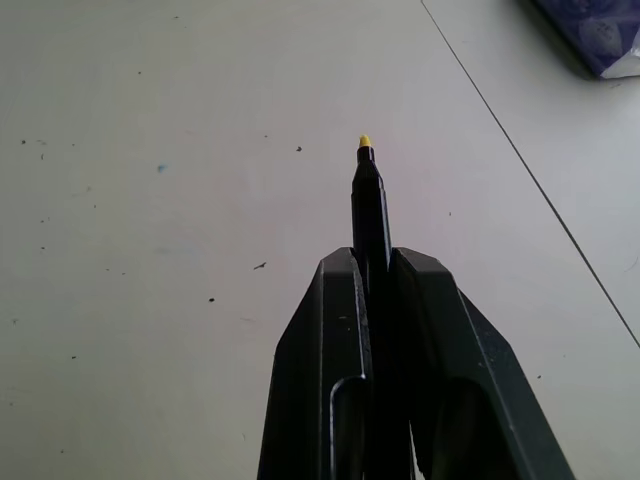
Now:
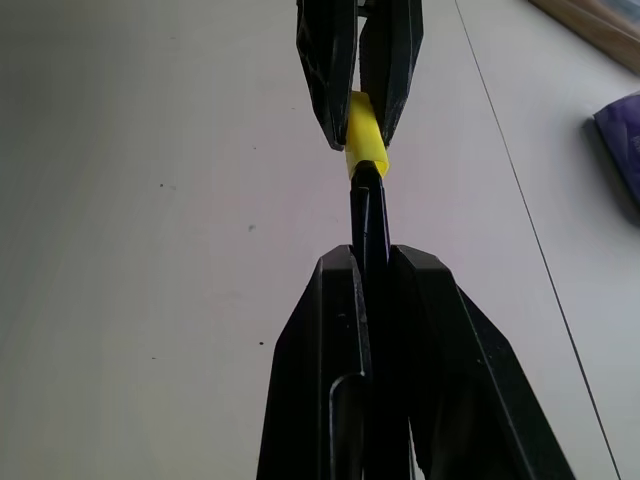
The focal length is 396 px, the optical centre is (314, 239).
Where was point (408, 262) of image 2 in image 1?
on the gripper
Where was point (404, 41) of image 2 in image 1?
out of view
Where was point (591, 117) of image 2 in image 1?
out of view
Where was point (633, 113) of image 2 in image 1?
out of view
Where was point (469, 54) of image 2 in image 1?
out of view
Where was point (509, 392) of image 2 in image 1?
on the gripper
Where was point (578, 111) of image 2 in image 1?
out of view
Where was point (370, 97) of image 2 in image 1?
moved
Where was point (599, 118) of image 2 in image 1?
out of view
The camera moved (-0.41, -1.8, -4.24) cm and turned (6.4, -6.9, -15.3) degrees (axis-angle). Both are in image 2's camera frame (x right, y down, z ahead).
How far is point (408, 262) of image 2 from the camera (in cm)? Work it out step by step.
Same point in image 1: it moves with the camera, so can't triangulate
Depth by eye ≈ 7.8 cm
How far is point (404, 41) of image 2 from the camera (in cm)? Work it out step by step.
Same point in image 1: out of view, so can't triangulate
Depth by eye ≈ 11.3 cm
